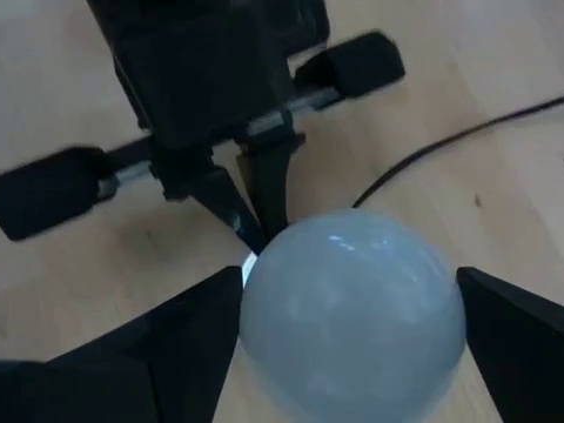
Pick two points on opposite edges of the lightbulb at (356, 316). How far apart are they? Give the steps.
Actual size ≈ 5.7 cm
Edge pixels: (240, 316), (464, 316)
Apparent size = 464 - 240 = 224 px
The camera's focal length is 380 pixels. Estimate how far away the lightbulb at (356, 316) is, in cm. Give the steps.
Distance = focal length · actual size / apparent size = 380 · 5.7 / 224 = 9.7 cm
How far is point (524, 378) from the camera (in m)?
0.08
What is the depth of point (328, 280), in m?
0.09
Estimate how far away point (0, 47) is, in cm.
26.3
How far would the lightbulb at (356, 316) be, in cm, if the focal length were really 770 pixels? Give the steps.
Distance = focal length · actual size / apparent size = 770 · 5.7 / 224 = 19.6 cm
